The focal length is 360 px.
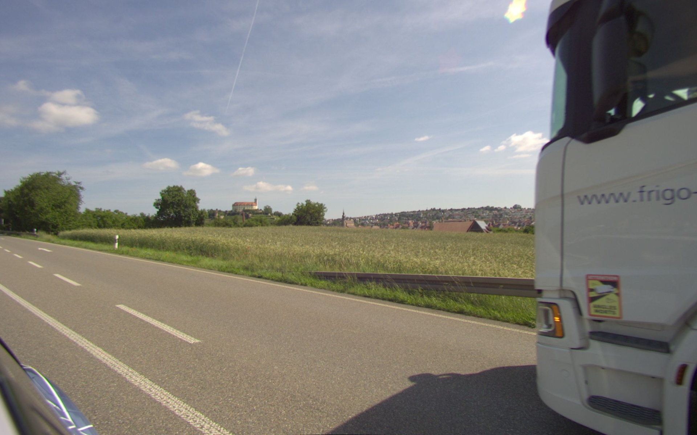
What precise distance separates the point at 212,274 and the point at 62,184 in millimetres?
78848

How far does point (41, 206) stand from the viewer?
5872cm

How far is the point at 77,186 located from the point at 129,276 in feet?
266

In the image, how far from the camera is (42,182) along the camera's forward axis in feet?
219

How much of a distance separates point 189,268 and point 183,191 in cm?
6268

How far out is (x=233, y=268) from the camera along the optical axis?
12.2m

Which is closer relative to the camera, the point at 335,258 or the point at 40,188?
the point at 335,258

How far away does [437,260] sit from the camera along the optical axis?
13.5 meters

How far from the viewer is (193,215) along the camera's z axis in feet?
229

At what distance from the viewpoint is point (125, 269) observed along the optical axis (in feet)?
42.8

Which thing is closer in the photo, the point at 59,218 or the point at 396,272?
the point at 396,272

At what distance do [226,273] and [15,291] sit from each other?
204 inches

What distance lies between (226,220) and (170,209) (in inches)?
551

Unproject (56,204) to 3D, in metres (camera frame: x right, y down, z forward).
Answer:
(-46.88, -1.88, 59.21)

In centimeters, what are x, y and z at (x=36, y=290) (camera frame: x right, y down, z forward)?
(-713, 167, 843)

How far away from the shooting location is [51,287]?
28.8 ft

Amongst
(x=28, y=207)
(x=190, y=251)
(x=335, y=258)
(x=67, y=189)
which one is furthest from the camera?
(x=67, y=189)

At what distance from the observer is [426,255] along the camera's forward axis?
44.8 feet

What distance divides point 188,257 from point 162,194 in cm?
5939

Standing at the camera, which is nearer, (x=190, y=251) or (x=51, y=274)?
(x=51, y=274)

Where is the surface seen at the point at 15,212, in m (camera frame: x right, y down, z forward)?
(-69.20, -0.75, 76.57)

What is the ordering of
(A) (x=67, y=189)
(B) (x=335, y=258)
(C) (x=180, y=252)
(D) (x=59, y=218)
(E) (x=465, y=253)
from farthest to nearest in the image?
(A) (x=67, y=189), (D) (x=59, y=218), (C) (x=180, y=252), (E) (x=465, y=253), (B) (x=335, y=258)

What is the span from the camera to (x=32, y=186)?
66.0 meters
